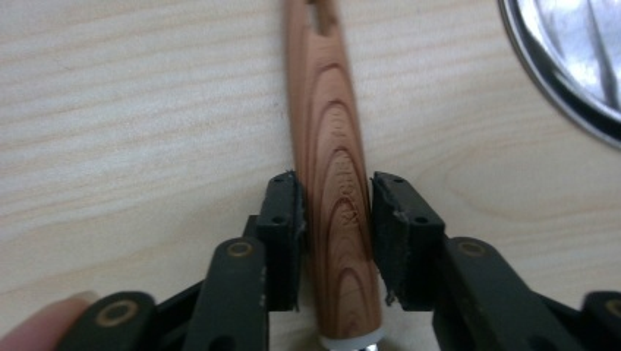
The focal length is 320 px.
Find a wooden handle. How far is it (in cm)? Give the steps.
Location: (322, 106)
Edges: (298, 172), (363, 164)
Size in the image = √((363 - 298)² + (172 - 164)²) = 65 px
True size ≈ 2.0 cm
Distance from the camera = focal length · true size / size in the image = 320 · 2.0 / 65 = 9.8 cm
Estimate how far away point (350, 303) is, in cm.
9.1
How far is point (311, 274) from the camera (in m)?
0.10
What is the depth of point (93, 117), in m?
0.11
